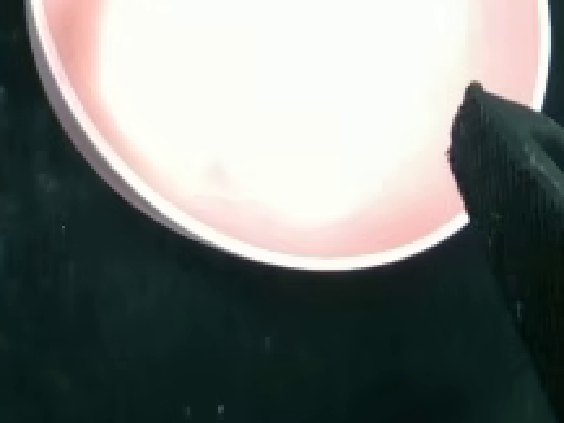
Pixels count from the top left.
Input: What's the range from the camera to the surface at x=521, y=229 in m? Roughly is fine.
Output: 0.11 m
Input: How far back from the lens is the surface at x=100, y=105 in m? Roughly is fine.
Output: 0.25 m
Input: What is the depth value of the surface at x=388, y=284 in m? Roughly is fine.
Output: 0.30 m
